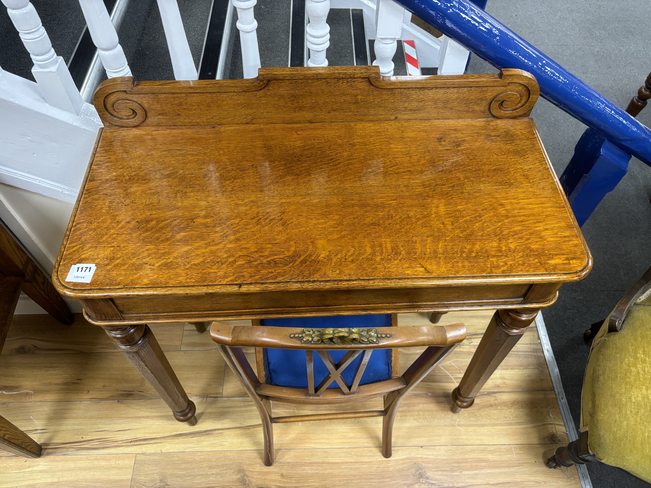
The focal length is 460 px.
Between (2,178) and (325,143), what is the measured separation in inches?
39.3

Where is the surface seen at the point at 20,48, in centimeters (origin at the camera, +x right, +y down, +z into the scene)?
(-105, -67, 159)

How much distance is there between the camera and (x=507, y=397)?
172 centimetres

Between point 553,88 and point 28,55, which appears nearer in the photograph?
point 553,88

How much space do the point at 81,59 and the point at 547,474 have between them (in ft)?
6.88

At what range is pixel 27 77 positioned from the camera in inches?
60.0

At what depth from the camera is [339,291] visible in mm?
1044

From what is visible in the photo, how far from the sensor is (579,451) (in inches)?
52.8

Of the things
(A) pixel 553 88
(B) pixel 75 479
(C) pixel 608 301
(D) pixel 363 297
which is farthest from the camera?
(C) pixel 608 301

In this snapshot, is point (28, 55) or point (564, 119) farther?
point (564, 119)

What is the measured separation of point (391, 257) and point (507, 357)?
3.53 ft

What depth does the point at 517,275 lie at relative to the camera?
976 millimetres

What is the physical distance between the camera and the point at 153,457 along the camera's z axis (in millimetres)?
1598

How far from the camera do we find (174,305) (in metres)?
1.06

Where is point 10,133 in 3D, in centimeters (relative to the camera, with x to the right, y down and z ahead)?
(-86, -30, 127)

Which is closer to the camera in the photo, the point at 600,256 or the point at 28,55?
the point at 28,55

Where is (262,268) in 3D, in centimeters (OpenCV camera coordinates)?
(-13, 5, 98)

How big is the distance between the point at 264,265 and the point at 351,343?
257 mm

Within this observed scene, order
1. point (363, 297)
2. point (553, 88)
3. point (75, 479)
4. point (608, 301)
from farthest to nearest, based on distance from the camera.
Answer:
point (608, 301) > point (75, 479) > point (553, 88) > point (363, 297)

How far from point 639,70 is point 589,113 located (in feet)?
7.37

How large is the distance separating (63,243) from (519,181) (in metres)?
1.06

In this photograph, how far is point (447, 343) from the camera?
870mm

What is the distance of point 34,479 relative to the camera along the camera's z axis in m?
1.55
